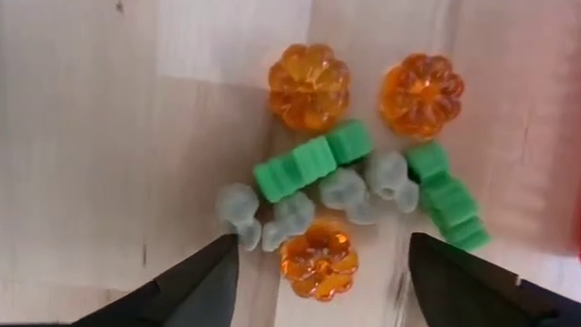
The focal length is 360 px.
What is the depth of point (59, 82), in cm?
10.4
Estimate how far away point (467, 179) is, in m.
0.114
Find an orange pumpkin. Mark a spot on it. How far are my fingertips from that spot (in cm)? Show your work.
Where the fingertips would meet: pixel (330, 247), depth ≈ 10.9 cm
Orange pumpkin: pixel (318, 261), depth ≈ 11.0 cm
Ahead = object depth - fingertip depth = 11.0 - 10.9 = 0.1 cm
Right of the fingertips ≈ -0.4 cm
Down from the fingertips ≈ 0.5 cm
Distance = √(ahead² + right² + down²) = √(0.1² + (-0.4)² + 0.5²) = 0.6 cm
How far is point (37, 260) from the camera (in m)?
0.113
